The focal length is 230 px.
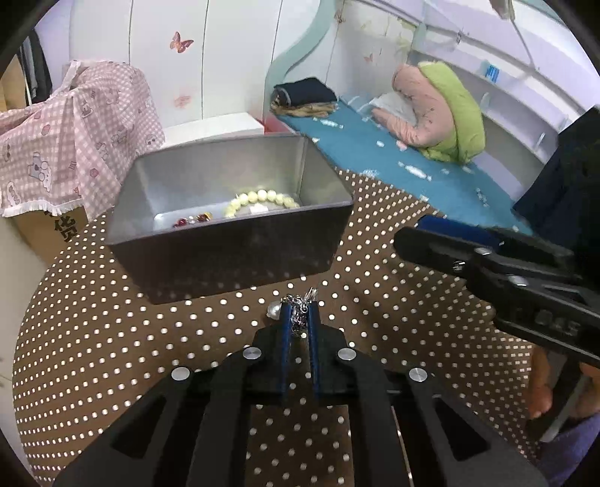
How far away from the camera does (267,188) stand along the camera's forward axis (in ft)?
0.685

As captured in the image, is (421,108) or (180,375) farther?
(421,108)

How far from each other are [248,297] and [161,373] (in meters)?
0.081

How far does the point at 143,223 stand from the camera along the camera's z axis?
5.93 inches

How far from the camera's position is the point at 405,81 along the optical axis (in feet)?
3.243

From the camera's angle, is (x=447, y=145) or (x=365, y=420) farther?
(x=447, y=145)

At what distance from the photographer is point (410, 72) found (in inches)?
36.94

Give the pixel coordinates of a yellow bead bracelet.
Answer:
(262, 197)

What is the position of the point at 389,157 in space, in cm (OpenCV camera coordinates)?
(40.0, -42.6, 94.7)

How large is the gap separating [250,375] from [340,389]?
0.031 m

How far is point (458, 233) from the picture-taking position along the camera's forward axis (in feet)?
0.412

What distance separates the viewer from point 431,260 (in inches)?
3.87

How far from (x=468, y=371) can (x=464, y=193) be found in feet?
3.510

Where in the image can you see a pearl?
[273,310]

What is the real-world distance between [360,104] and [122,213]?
1.631 m

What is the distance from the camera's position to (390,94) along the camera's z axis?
43.86 inches

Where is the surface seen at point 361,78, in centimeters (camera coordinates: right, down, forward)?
(43.7, -125.2, 129.7)

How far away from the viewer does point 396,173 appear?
86.8cm

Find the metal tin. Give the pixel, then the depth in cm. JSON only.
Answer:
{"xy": [233, 240], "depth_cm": 11.4}

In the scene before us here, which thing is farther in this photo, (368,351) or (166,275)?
(368,351)

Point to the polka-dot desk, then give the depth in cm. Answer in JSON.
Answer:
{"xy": [113, 337], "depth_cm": 11.6}
